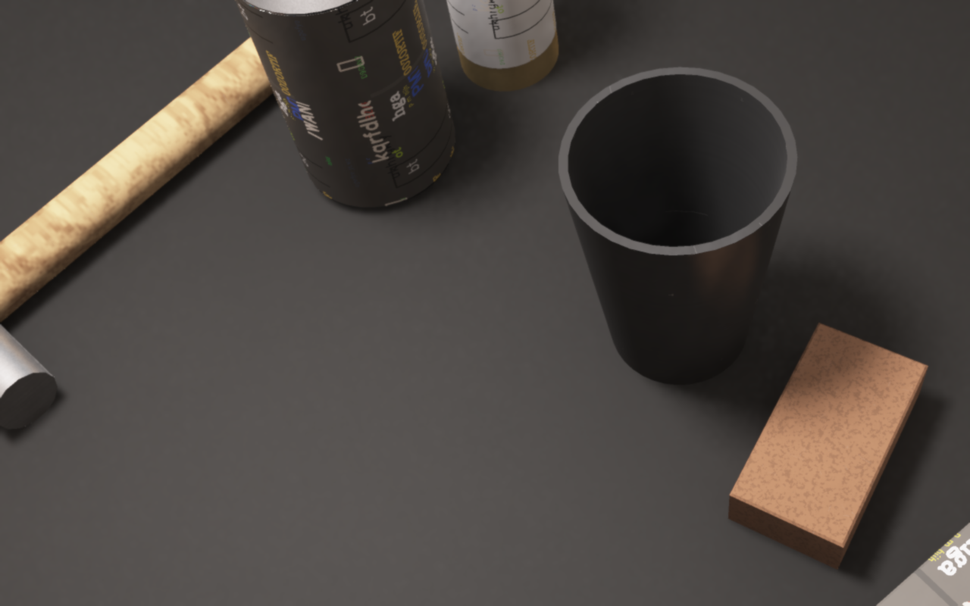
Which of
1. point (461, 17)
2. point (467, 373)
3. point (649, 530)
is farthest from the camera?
point (461, 17)

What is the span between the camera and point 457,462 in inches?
18.66

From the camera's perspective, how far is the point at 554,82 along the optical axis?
1.849ft

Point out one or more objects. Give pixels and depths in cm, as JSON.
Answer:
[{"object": "box", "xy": [826, 445], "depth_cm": 43.4}]

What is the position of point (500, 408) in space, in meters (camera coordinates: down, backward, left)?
(0.040, -0.483, -0.006)

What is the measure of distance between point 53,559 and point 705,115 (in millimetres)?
285

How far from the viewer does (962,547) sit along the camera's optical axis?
403 mm

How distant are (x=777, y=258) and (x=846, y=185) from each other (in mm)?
45

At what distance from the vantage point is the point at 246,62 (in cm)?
56.1

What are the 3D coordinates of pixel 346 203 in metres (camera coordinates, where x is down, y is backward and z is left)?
(-0.041, -0.536, 0.058)

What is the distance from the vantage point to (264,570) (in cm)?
46.2

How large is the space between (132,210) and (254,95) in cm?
7.3

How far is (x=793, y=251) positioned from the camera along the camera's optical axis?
0.502m

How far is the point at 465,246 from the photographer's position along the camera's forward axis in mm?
524

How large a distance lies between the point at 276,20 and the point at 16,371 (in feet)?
0.556

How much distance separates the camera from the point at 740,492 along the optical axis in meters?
0.429

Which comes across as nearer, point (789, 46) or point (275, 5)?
point (275, 5)
